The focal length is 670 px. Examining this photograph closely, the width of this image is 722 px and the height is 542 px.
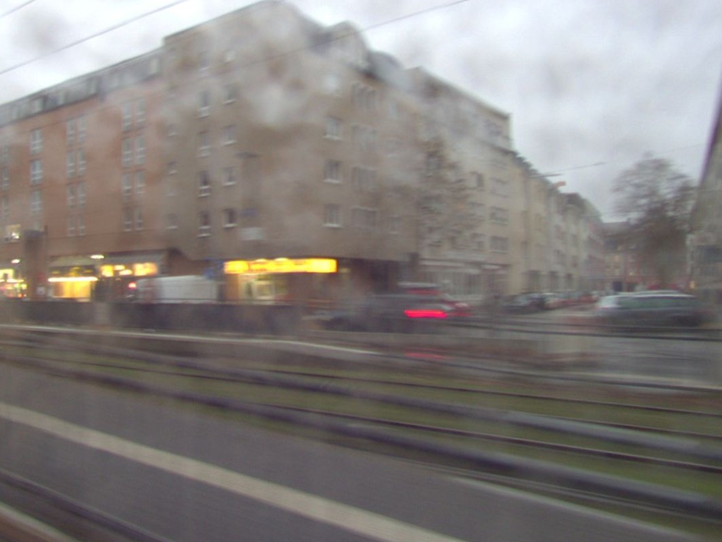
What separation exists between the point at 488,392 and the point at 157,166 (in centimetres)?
4330

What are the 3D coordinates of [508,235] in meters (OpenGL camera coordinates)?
(14.39, 3.44, -71.05)

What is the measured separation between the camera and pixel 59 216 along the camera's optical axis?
183ft

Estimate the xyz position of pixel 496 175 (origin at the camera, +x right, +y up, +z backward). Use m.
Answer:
(12.93, 9.08, -69.07)

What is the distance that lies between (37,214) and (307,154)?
103 feet

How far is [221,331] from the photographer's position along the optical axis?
58.1 ft

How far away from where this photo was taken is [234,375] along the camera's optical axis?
40.4ft

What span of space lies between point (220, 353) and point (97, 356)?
3.38 meters

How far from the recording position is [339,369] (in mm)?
12897

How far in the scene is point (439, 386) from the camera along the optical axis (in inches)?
441

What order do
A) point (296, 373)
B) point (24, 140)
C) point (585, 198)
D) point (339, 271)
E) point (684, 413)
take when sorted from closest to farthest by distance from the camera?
point (684, 413) → point (296, 373) → point (585, 198) → point (339, 271) → point (24, 140)

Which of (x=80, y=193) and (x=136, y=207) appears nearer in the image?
(x=136, y=207)

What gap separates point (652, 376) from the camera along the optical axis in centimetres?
1279

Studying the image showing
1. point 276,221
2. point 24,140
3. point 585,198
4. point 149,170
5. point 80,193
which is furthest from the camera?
point 24,140

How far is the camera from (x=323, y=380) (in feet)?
38.8

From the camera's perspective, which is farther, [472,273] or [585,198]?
[472,273]

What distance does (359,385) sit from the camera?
11253mm

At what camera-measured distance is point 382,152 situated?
1897 inches

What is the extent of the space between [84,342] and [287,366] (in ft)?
23.4

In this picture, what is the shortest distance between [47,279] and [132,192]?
15.9 metres

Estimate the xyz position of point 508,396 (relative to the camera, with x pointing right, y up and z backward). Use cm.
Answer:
(209, -176, -1023)

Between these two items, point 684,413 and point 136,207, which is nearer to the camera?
point 684,413

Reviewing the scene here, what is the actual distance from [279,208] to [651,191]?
28.9m
